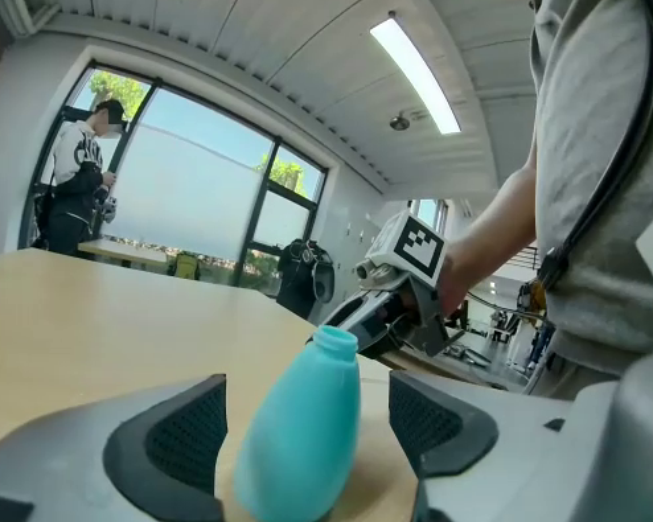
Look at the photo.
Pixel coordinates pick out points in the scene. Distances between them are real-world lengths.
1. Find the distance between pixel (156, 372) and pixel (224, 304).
41 cm.
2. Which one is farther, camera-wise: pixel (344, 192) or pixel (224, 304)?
Pixel (344, 192).
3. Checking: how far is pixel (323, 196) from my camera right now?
313 cm.
